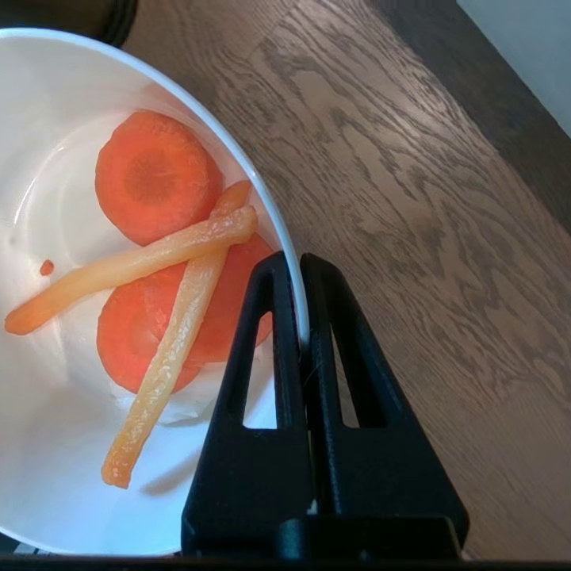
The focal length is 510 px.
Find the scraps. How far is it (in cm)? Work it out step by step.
Pixel: (154, 178)
Opposite edges: (114, 131), (190, 225)
Apparent span = sqrt((190 - 114)^2 + (225 - 131)^2) = 121 px
Real span ≈ 3.3 cm
Distance = focal length * real span / apparent span = 510 * 3.3 / 121 = 13.9 cm
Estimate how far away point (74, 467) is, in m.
0.152
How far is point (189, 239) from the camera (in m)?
0.129
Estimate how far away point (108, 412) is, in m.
0.167
